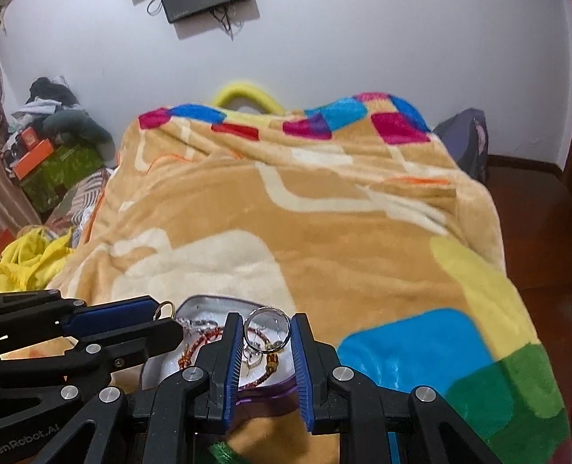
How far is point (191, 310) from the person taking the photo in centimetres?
17.5

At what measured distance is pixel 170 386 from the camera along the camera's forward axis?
64 mm

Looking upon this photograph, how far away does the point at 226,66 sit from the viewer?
1.141 metres

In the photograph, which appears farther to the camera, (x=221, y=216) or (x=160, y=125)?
(x=160, y=125)

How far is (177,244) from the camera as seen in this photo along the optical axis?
25.9 centimetres

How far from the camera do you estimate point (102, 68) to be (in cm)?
109.6

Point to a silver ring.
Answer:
(266, 329)

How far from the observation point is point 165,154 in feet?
1.732

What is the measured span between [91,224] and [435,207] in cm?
66.0

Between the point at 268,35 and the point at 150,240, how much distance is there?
3.911ft

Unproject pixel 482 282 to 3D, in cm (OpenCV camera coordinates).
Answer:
(16.3, 3.7, 17.9)

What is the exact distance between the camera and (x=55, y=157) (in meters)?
1.105

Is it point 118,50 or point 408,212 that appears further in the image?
point 118,50

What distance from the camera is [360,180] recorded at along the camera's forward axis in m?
0.401

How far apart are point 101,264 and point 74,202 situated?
944 millimetres

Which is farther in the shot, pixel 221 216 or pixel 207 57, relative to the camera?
pixel 207 57

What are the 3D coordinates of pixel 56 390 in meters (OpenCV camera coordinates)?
(-0.077, 0.053, 0.056)

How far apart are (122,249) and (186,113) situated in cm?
45.9
